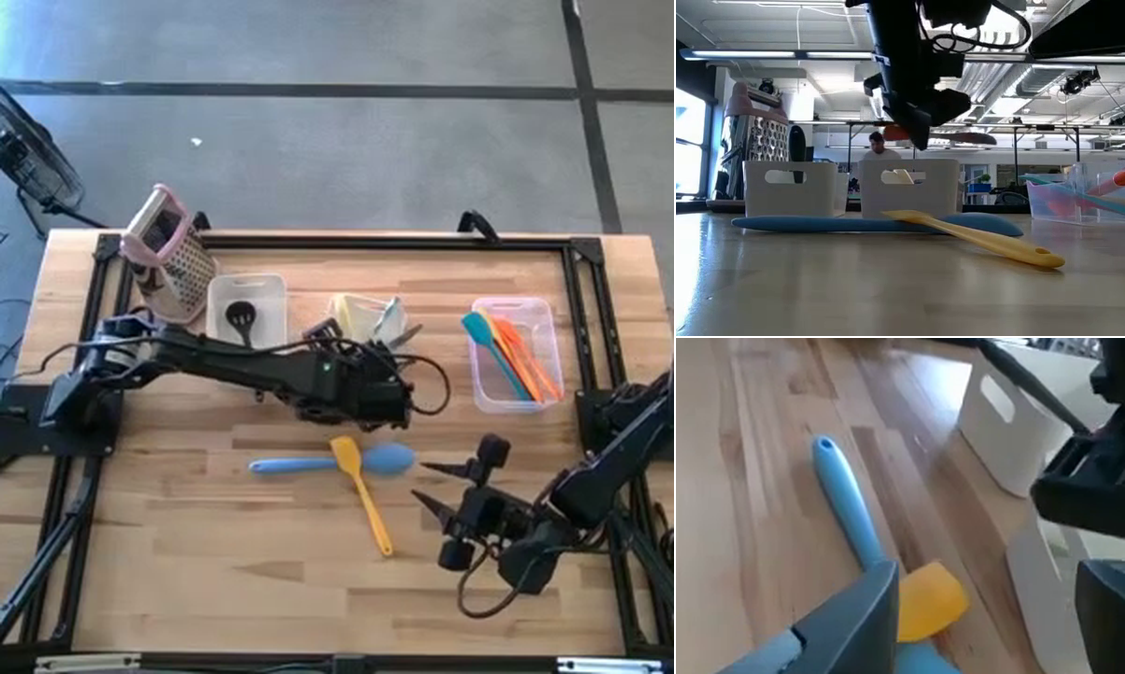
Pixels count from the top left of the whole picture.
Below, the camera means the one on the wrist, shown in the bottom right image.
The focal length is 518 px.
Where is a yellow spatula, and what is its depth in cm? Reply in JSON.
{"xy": [930, 600], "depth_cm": 28.9}
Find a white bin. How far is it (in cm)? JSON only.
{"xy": [1041, 579], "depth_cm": 31.1}
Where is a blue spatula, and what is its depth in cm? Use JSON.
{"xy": [855, 524], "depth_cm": 32.8}
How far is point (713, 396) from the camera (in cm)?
40.0
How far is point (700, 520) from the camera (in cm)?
29.9
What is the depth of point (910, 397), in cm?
51.7
